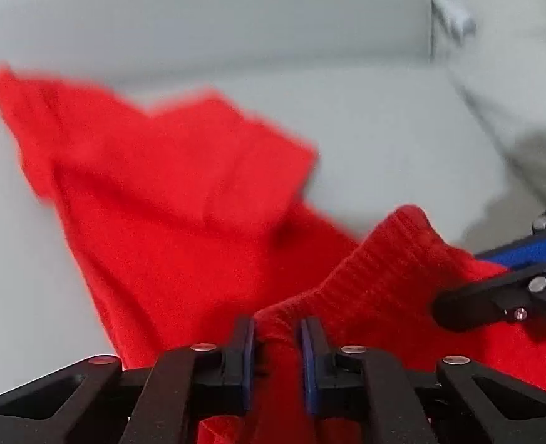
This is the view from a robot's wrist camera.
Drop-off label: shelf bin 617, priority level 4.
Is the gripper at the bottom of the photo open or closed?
It looks closed, with its jaws pinching what is between them.
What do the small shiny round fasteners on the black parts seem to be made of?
Metal
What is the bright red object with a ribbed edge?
It looks like a piece of clothing.
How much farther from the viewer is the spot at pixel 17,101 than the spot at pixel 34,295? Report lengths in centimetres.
Around 7.2 cm, I think.
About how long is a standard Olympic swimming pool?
50 metres
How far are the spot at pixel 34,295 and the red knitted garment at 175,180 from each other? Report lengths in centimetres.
About 10.7 cm apart.
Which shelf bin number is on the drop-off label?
The label says shelf bin 617.
